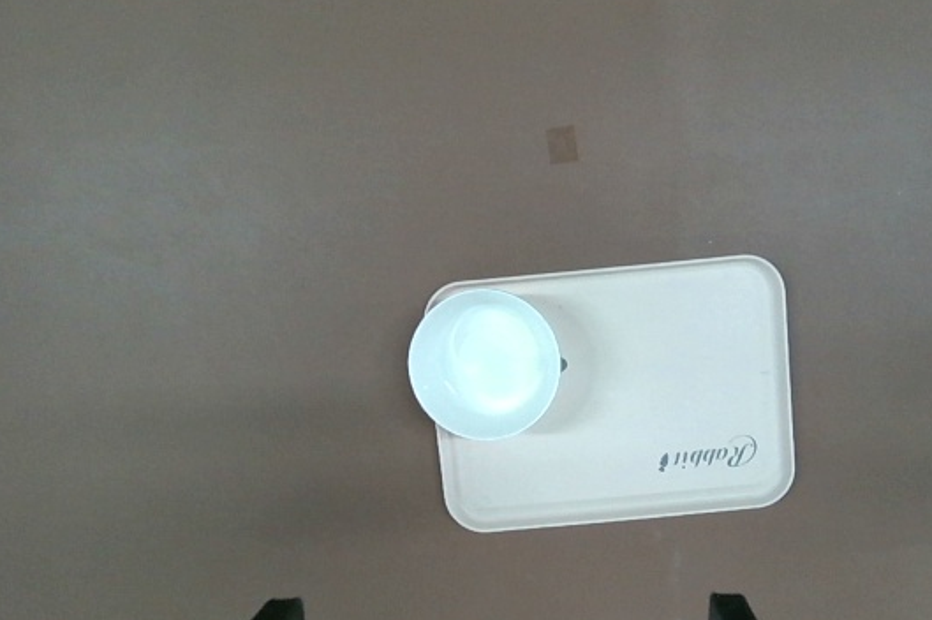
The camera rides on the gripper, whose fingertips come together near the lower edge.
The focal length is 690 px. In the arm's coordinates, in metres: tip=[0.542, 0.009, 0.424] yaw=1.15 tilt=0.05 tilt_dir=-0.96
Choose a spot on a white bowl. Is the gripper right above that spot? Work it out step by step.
White bowl: pixel (483, 360)
Going straight down, the gripper lands at: (552, 367)
Error right in the picture ≈ -0.058 m
Error up in the picture ≈ 0.004 m
Picture right, in the arm's axes = (cos(yaw), sin(yaw)) = (cos(1.15), sin(1.15)) = (0.408, 0.913)
Picture up, in the arm's axes = (-sin(yaw), cos(yaw)) = (-0.913, 0.408)
Move = error right · picture right + error up · picture up = -0.058 · (0.408, 0.913) + 0.004 · (-0.913, 0.408) = (-0.027, -0.051) m
New position = tip + move = (0.542, 0.009) + (-0.027, -0.051) = (0.515, -0.042) m
Length of the move = √((-0.027)² + (-0.051)²) = 0.058 m
Lined up (within 0.02 m)? 0.058 ≥ 0.02, so no
